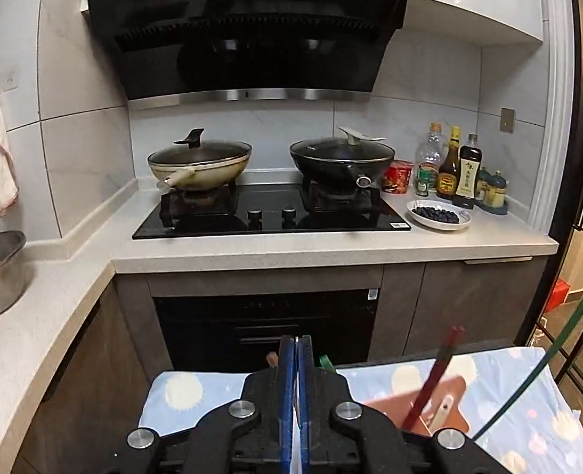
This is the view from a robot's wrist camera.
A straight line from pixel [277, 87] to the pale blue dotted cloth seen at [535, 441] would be 1.190 m long.
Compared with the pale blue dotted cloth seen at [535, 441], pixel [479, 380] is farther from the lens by 0.129 m.
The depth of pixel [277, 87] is 1.067 m.
